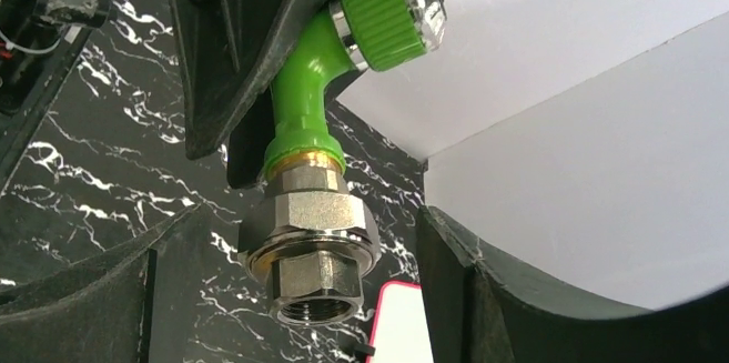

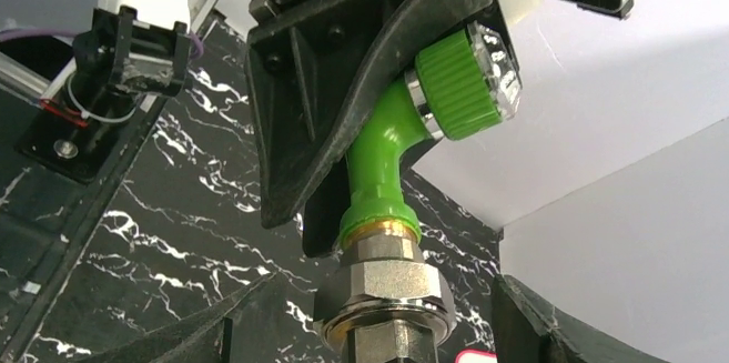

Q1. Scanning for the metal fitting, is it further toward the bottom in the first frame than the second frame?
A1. no

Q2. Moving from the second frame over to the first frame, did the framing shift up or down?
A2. down

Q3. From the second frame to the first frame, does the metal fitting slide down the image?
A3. no

